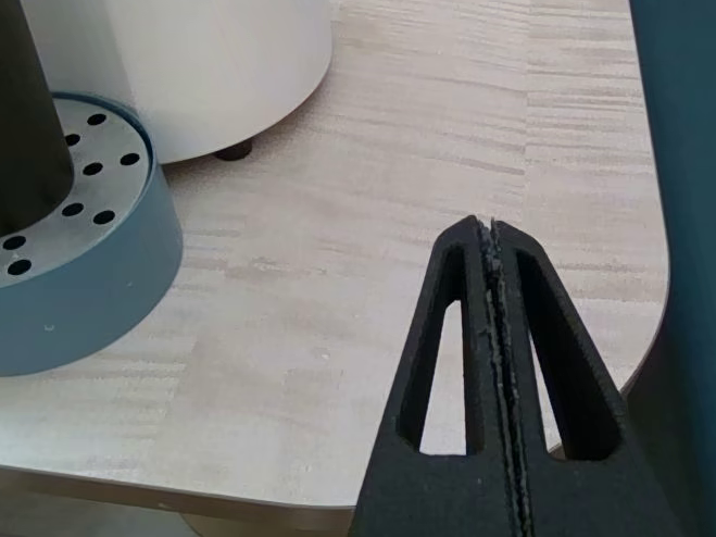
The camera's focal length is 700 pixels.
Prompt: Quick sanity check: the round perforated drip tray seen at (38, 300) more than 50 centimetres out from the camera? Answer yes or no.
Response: No.

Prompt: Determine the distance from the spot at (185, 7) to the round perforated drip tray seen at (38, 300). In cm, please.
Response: 13.6 centimetres or so.

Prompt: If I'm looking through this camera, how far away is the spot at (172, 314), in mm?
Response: 297 millimetres.

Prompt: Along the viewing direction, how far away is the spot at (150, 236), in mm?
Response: The depth is 287 millimetres.

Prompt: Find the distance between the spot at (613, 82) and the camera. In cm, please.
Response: Close to 39.0 centimetres.

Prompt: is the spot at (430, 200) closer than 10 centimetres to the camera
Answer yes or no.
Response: No.

